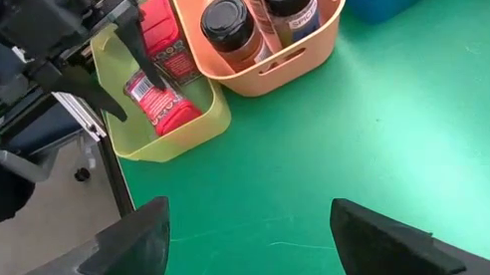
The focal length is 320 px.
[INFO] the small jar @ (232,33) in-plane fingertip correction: left by 0.002 m, up by 0.057 m
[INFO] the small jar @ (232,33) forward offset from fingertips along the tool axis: 0.197 m
